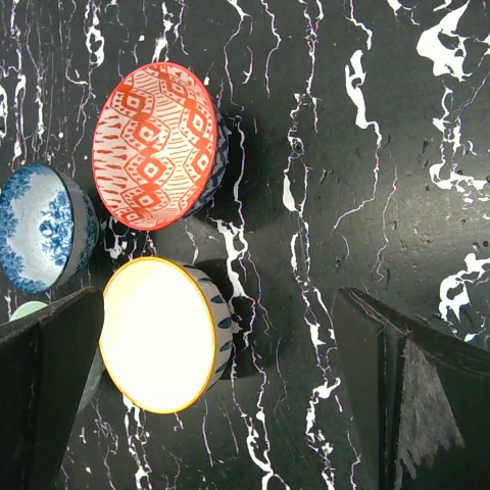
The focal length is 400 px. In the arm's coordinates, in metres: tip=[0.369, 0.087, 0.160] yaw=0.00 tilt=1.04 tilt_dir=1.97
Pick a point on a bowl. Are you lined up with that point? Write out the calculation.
Bowl: pixel (160, 137)
Spot straight below the gripper: (338, 280)
Offset right in the picture: about -0.141 m
Offset up in the picture: about 0.114 m
Picture right, in the arm's axes = (cos(yaw), sin(yaw)) = (cos(0.00), sin(0.00)) = (1.000, 0.000)
Picture up, in the arm's axes = (-sin(yaw), cos(yaw)) = (0.000, 1.000)
Move = offset right * picture right + offset up * picture up = -0.141 * (1.000, 0.000) + 0.114 * (0.000, 1.000) = (-0.141, 0.114) m
Goal = tip + move = (0.369, 0.087) + (-0.141, 0.114) = (0.228, 0.201) m
Distance to move = sqrt((-0.141)^2 + 0.114^2) = 0.181 m
Lined up (within 0.02 m)? 0.181 >= 0.02, so no
